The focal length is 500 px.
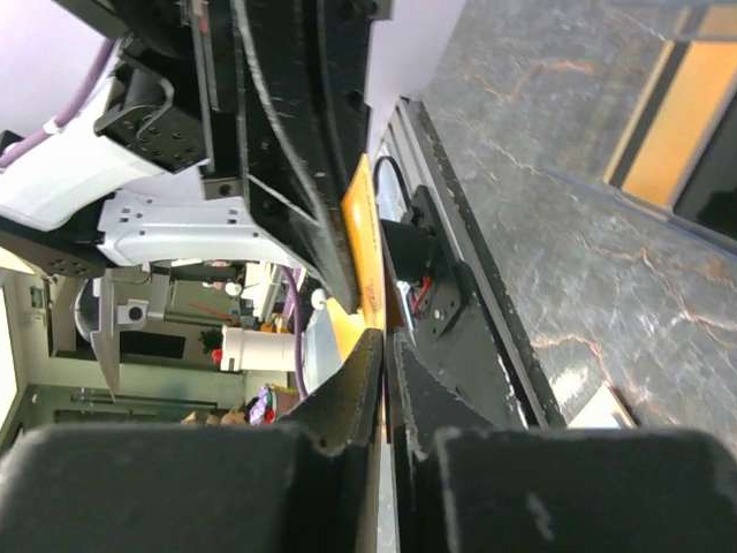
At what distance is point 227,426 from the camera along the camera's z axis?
0.114ft

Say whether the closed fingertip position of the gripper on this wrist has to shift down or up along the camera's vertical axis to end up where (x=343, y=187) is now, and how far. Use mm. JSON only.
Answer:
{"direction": "up", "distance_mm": 52}

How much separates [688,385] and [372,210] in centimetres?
20.1

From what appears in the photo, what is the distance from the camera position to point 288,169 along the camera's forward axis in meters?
0.216

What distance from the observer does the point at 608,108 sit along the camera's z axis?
335mm

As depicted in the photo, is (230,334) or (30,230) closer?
(30,230)

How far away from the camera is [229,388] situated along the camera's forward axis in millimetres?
5703

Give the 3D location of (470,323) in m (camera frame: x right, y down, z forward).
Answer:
(0.094, 0.043, 0.454)

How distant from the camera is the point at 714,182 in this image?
9.55 inches

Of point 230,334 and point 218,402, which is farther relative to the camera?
point 218,402

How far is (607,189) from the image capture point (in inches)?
12.71

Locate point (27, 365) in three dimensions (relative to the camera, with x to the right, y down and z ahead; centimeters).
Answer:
(-346.6, 90.8, 515.9)

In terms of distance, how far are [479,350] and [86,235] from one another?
1.218 feet

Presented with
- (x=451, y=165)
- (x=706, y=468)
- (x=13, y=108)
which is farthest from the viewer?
(x=13, y=108)

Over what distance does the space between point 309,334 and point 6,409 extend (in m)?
5.134

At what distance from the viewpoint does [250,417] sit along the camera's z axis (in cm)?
409.2

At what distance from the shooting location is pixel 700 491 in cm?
3.0

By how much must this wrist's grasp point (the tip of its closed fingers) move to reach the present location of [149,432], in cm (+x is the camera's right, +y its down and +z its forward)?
(-2.0, -0.7, -11.5)

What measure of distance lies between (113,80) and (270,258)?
22.4 cm

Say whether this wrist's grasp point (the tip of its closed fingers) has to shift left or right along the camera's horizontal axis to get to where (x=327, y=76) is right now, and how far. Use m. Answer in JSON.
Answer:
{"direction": "left", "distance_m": 0.021}

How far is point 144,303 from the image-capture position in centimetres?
92.5

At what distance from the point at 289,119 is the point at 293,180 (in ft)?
0.105

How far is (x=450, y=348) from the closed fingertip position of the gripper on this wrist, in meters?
0.342

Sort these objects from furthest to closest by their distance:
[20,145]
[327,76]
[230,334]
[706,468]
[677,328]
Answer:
[230,334], [20,145], [677,328], [327,76], [706,468]

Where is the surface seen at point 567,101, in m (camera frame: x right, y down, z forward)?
(0.154, -0.135, 0.378)

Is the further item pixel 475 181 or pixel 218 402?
pixel 218 402

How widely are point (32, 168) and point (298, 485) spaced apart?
44.3cm
